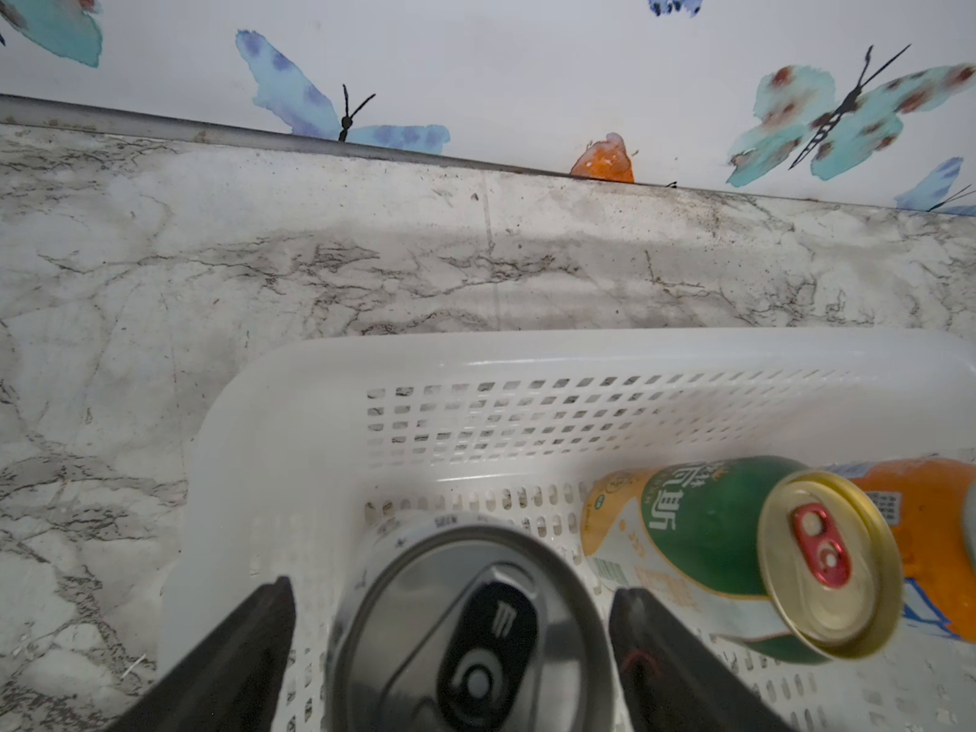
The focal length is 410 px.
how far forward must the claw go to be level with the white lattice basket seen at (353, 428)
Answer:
It's 7.1 centimetres.
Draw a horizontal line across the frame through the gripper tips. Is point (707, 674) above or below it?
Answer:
Point (707, 674) appears below the gripper tips in the frame.
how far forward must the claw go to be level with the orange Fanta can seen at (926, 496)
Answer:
It's 5.5 centimetres.
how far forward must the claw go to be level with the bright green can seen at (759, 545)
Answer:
It's 2.9 centimetres.
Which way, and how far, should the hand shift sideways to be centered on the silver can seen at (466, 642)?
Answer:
It comes to 0.3 centimetres right.
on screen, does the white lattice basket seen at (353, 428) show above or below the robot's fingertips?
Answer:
In the camera image, the white lattice basket seen at (353, 428) is above the robot's fingertips.
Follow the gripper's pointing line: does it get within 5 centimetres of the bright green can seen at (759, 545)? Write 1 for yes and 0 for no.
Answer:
0
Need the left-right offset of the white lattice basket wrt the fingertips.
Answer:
3.7 centimetres left or so.
